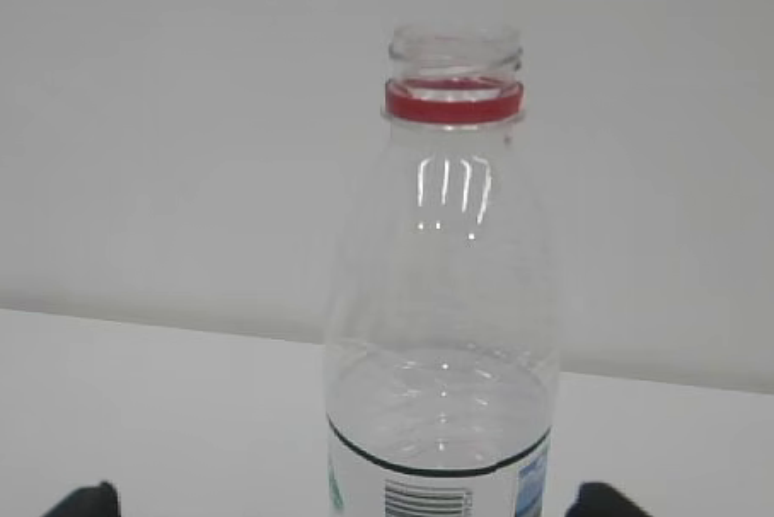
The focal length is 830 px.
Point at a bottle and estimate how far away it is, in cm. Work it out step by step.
Position in the image: (444, 357)
Edges: (326, 402), (551, 402)
Apparent span = 551 - 326 = 225 px
Real span ~ 5.9 cm
Depth = focal length * real span / apparent span = 830 * 5.9 / 225 = 21.8 cm
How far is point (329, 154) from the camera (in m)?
0.466
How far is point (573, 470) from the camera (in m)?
0.404
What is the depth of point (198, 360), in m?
0.495
